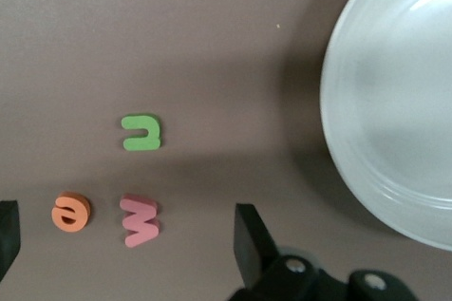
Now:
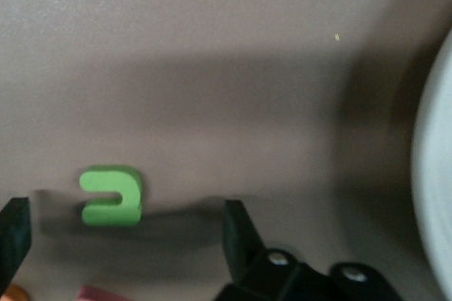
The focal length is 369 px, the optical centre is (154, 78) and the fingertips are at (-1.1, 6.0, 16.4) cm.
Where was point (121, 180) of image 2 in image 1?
[147, 121]
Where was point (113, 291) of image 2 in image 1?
[145, 195]
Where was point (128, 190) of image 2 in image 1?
[152, 127]
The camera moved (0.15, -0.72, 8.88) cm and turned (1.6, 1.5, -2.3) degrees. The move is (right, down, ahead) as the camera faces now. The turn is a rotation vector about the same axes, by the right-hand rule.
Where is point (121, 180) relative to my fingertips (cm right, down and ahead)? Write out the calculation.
Match in image 1: (147, 121)
Lens distortion: small
With the camera's turn undone = (147, 121) rotated by (-1.6, -1.5, 2.3) degrees = (135, 131)
Parallax in y = 131 - 180 = -49 px
Pixels from centre = 131 - 78 = 53 px
Depth = (focal length * move down - pixels from centre * move ahead) / parallax = (369 * (-0.72) - 53 * 8.88) / (-49) = (-265.68 - 470.64) / (-49) = -736.32 / (-49) = 15.0 cm
Right of the camera = (x - centre x) * depth / focal length = (121 - 154) * 15.0 / 369 = -1.3 cm
Down from the camera = (y - centre y) * depth / focal length = (180 - 78) * 15.0 / 369 = 4.1 cm
Offset = (right, down, depth) - fingertips = (-1.3, 4.1, 15.0) - (-1.1, 6.0, 16.4) = (-0.2, -1.9, -1.4) cm
Would closing now pinch that exact spot? no
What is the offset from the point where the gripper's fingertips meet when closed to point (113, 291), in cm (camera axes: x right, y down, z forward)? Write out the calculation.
Match in image 1: (145, 195)
Lens distortion: small
With the camera's turn undone = (145, 195) rotated by (-1.6, -1.5, 2.3) degrees = (130, 206)
Parallax in y = 206 - 291 = -85 px
Pixels from centre = 206 - 78 = 128 px
Depth = (focal length * move down - pixels from centre * move ahead) / parallax = (369 * (-0.72) - 128 * 8.88) / (-85) = (-265.68 - 1136.64) / (-85) = -1402.32 / (-85) = 16.5 cm
Right of the camera = (x - centre x) * depth / focal length = (113 - 154) * 16.5 / 369 = -1.8 cm
Down from the camera = (y - centre y) * depth / focal length = (291 - 78) * 16.5 / 369 = 9.5 cm
Offset = (right, down, depth) - fingertips = (-1.8, 9.5, 16.5) - (-1.1, 6.0, 16.4) = (-0.7, 3.5, 0.1) cm
Would closing now pinch that exact spot? no
